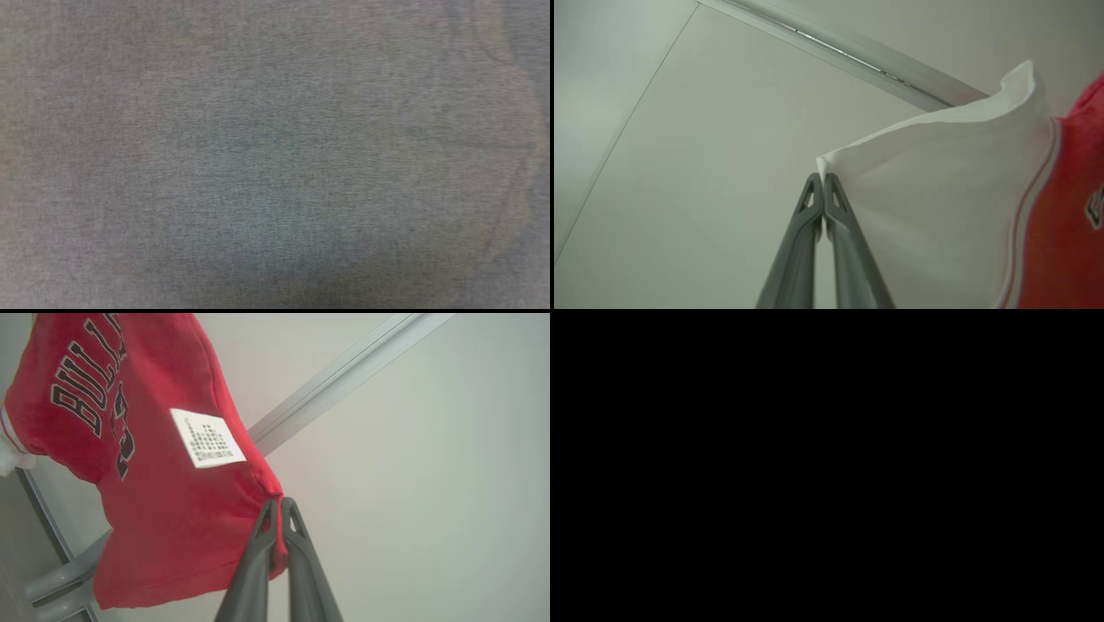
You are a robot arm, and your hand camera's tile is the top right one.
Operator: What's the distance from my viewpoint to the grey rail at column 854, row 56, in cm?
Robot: 36.7 centimeters.
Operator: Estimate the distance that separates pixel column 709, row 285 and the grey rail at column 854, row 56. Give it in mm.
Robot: 491 millimeters.
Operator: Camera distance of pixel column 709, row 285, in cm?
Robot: 37.0 centimeters.
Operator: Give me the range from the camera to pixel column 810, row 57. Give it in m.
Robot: 0.383 meters.
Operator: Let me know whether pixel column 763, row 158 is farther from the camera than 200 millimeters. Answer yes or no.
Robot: Yes.
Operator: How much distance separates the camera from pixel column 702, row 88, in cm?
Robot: 40.6 centimeters.
